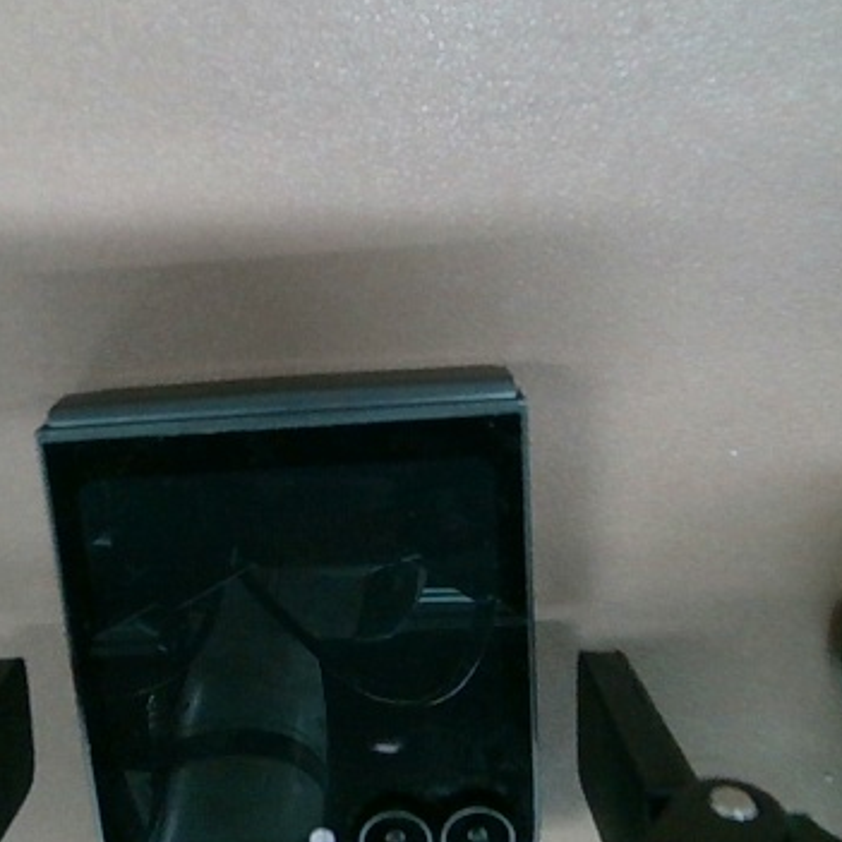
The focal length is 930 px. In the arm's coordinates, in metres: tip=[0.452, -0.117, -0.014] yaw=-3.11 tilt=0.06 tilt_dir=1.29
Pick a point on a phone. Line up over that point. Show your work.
Phone: at (291, 622)
Going straight down, the gripper lands at: (304, 672)
Error right in the picture ≈ 0.000 m
Error up in the picture ≈ 0.020 m
Picture right, in the arm's axes = (cos(yaw), sin(yaw)) = (cos(-3.11), sin(-3.11)) = (-1.000, -0.032)
Picture up, in the arm's axes = (-sin(yaw), cos(yaw)) = (0.032, -1.000)
Move = error right × picture right + error up × picture up = 0.000 × (-1.000, -0.032) + 0.020 × (0.032, -1.000) = (0.001, -0.020) m
Target = tip + move = (0.452, -0.117) + (0.001, -0.020) = (0.453, -0.137) m
Distance to move = √(0.001² + (-0.020)²) = 0.02002 m
Lined up before the move (within 0.02 m)? 0.02002 ≥ 0.02, so no
